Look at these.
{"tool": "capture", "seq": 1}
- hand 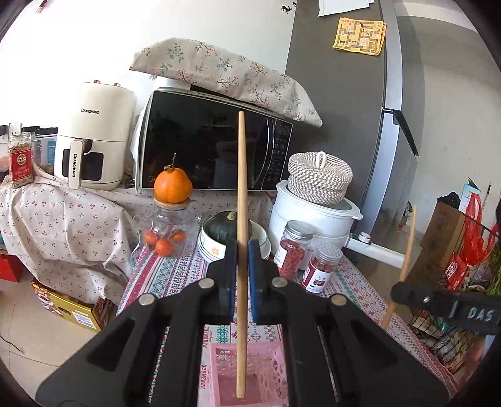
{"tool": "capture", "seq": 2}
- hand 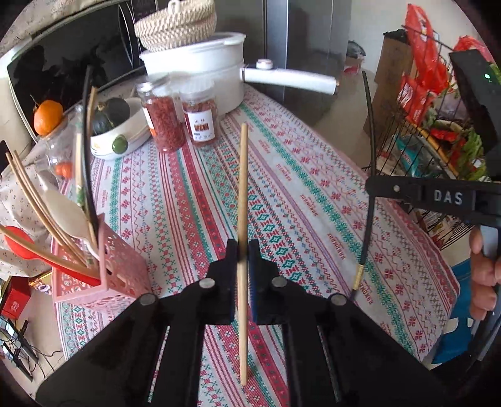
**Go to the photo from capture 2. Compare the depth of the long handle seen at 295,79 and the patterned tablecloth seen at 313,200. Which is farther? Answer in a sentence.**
The farther one is the long handle.

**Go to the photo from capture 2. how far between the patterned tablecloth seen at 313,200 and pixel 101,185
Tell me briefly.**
Approximately 38.2cm.

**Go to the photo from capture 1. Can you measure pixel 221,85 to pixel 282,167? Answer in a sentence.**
They're about 33.4cm apart.

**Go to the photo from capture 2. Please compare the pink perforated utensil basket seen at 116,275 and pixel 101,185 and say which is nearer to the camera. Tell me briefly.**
Closer: the pink perforated utensil basket seen at 116,275

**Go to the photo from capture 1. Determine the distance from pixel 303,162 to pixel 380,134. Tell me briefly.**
Looks like 34.3cm.

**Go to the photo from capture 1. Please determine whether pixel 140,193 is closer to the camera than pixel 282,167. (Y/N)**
Y

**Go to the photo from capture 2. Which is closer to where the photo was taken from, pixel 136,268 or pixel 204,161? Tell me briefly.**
Pixel 136,268, I think.

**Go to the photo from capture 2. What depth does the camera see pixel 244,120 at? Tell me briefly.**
39.9cm.

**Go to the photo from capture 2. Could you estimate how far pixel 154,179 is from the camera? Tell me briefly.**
30.5cm from the camera.

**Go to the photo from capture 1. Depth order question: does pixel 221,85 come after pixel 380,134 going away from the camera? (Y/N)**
N

